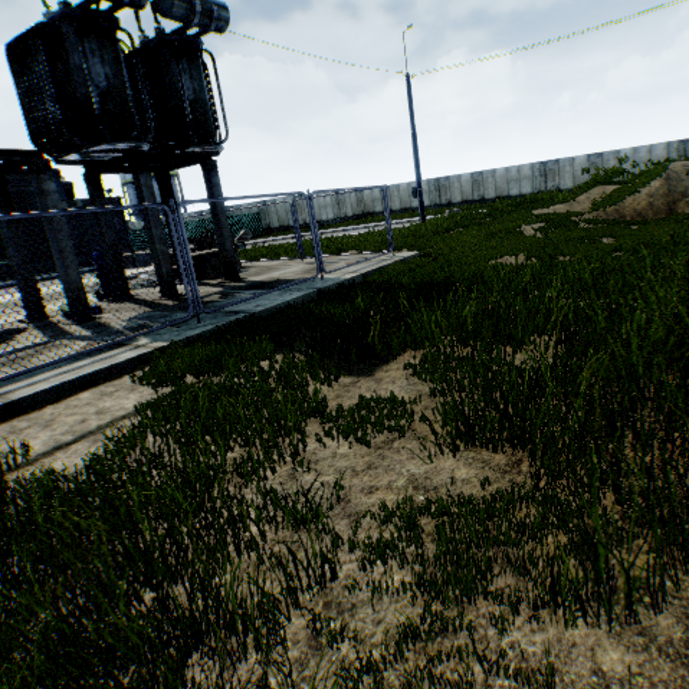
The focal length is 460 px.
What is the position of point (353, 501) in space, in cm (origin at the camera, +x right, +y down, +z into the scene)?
(7, 102, 312)

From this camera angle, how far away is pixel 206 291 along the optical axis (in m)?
12.6

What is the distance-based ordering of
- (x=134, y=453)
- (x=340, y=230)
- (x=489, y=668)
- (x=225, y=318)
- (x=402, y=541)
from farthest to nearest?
1. (x=340, y=230)
2. (x=225, y=318)
3. (x=134, y=453)
4. (x=402, y=541)
5. (x=489, y=668)

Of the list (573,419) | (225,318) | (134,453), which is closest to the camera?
(573,419)

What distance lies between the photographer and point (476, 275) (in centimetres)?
869

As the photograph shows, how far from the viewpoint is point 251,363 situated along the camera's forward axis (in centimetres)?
621

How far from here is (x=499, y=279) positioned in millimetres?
8107

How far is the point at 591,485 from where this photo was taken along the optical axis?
273cm

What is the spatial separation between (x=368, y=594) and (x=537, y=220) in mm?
14729

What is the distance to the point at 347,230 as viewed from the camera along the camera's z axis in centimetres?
3632

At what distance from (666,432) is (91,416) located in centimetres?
552

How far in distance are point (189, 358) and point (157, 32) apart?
1060cm

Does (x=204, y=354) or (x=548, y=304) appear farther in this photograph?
(x=204, y=354)

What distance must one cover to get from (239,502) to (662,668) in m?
2.22

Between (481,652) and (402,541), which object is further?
(402,541)

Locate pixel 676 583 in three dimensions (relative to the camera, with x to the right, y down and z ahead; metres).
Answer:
(1.50, 1.07, 2.07)

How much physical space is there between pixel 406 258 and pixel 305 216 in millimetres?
34268

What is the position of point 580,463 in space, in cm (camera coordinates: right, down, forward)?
(156, 78, 299)

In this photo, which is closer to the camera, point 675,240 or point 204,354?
point 204,354

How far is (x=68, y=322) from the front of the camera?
10.5 meters

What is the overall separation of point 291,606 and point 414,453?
1.29 m

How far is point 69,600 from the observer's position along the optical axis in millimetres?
2504

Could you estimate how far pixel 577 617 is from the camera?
198 cm
